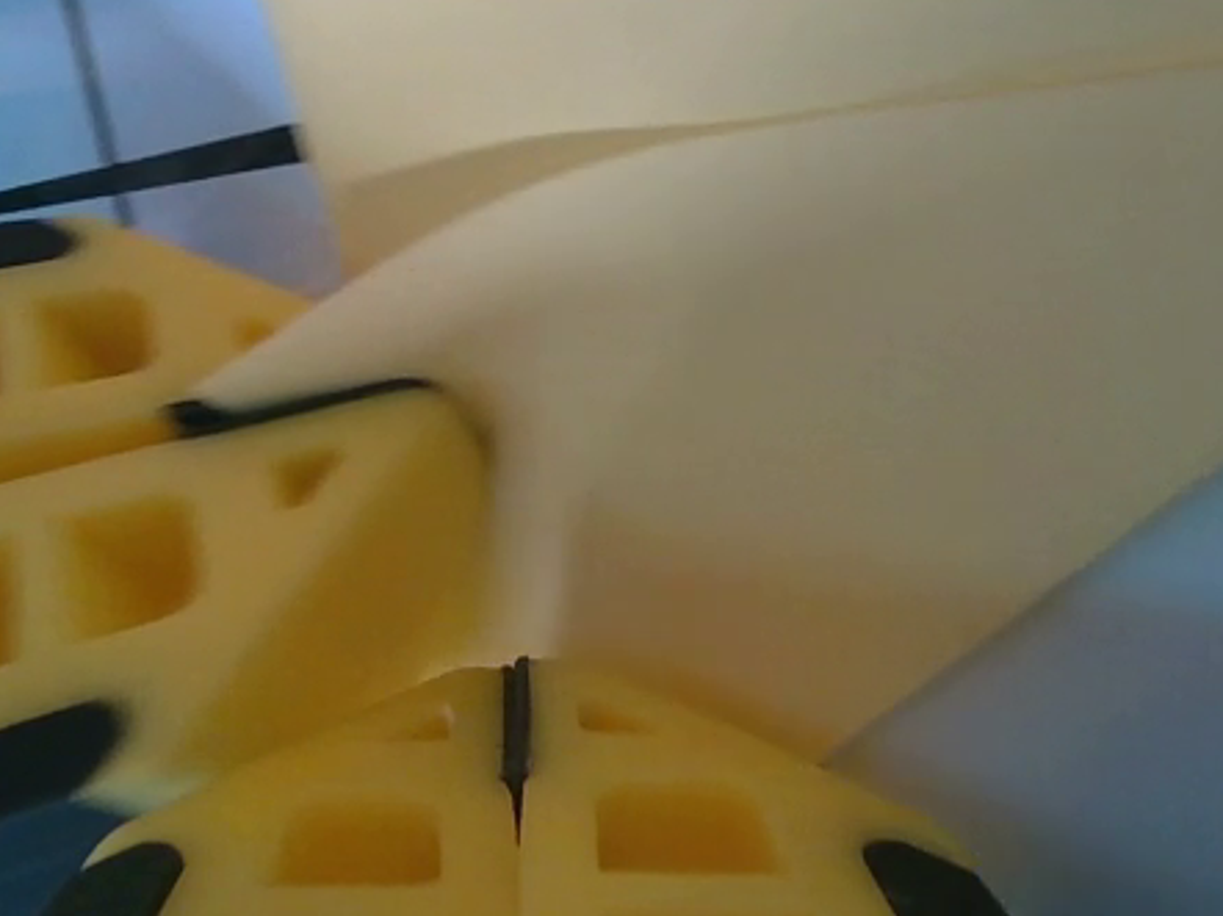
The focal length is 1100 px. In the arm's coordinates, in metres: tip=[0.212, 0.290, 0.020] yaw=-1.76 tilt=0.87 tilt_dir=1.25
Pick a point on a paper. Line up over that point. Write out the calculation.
Paper: at (856, 399)
Spot straight below the gripper: (588, 685)
Offset right in the picture ≈ 0.023 m
Offset up in the picture ≈ 0.036 m
Picture right, in the arm's axes = (cos(yaw), sin(yaw)) = (cos(-1.76), sin(-1.76)) = (-0.188, -0.982)
Picture up, in the arm's axes = (-sin(yaw), cos(yaw)) = (0.982, -0.188)
Move = offset right · picture right + offset up · picture up = 0.023 · (-0.188, -0.982) + 0.036 · (0.982, -0.188) = (0.031, -0.029) m
Target = tip + move = (0.212, 0.290) + (0.031, -0.029) = (0.243, 0.261) m
Length of the move = √(0.031² + (-0.029)²) = 0.042 m
Lined up before the move (within 0.02 m)? 0.042 ≥ 0.02, so no
